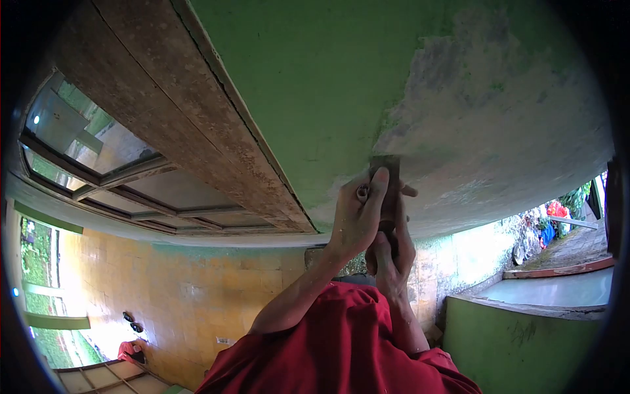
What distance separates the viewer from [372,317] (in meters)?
0.331

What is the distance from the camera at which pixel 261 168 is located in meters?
0.247

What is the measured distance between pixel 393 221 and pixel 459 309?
5.403ft

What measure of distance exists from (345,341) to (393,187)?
23.4 cm

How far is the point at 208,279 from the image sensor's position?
163.1cm

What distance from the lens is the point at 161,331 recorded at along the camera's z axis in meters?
1.420

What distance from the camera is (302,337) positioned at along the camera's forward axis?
0.894ft

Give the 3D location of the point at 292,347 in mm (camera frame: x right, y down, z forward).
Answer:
(-31, 211, 249)

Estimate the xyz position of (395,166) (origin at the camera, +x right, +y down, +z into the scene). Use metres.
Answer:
(0.098, -0.048, 0.222)

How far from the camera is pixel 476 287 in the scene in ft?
4.549

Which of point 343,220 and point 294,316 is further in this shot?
point 294,316

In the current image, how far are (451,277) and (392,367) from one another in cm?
179.9

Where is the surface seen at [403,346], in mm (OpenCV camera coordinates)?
(182, 279, 302)

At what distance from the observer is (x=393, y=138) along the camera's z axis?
0.607 ft

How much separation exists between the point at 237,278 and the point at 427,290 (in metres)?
1.701

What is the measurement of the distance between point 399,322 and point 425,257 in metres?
1.535

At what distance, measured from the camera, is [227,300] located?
1586mm

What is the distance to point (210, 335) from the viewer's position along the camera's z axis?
148.9cm

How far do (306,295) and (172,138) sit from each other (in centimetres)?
27.3
